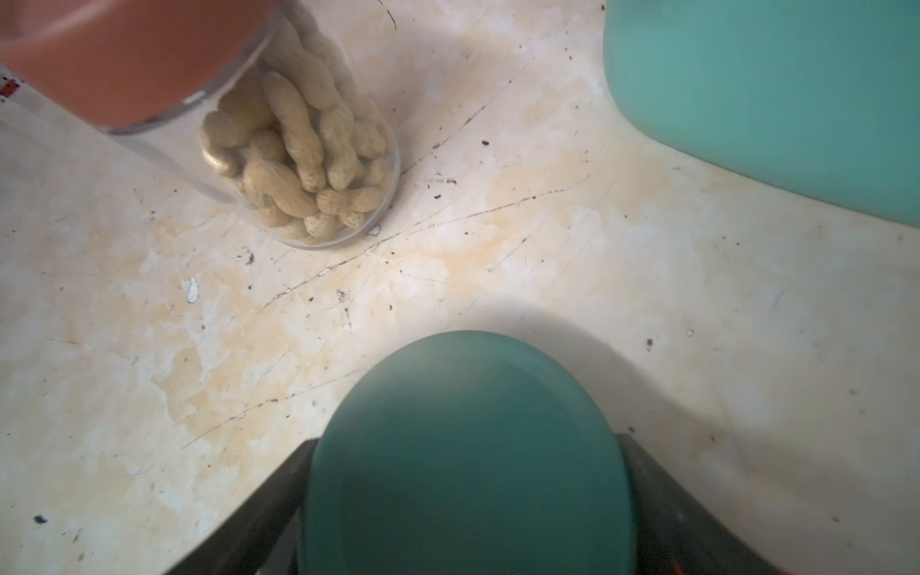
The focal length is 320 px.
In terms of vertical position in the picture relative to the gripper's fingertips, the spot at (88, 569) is further down.
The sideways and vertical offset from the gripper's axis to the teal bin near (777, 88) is 96 mm right and 94 mm up.
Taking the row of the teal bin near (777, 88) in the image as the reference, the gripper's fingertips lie below it.
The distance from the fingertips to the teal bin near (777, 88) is 144 mm.
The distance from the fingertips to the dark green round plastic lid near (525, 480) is 26 mm.
